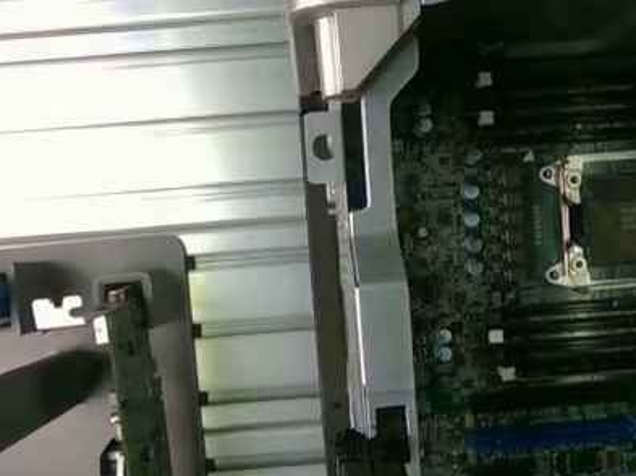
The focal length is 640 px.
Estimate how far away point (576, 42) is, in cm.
34.0
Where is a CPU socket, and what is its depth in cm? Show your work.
Location: (631, 203)
Opposite edges: (624, 151), (631, 283)
Span in the image = sqrt((631 - 624)**2 + (283 - 151)**2) = 132 px
Actual span ~ 7.4 cm
Depth = focal length * actual span / span in the image = 640 * 7.4 / 132 = 35.9 cm
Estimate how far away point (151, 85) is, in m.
0.366
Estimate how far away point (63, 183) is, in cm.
36.7
